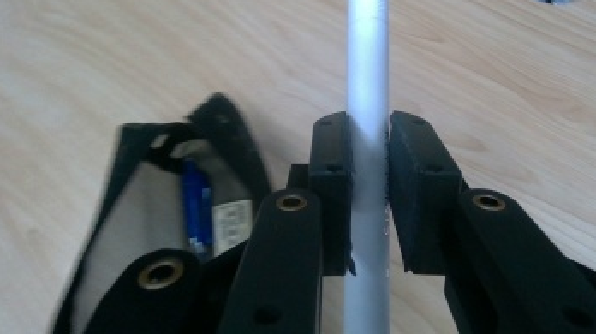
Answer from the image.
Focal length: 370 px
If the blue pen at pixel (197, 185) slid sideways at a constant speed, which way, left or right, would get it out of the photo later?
right

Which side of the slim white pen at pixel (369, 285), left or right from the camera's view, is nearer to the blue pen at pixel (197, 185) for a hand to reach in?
left

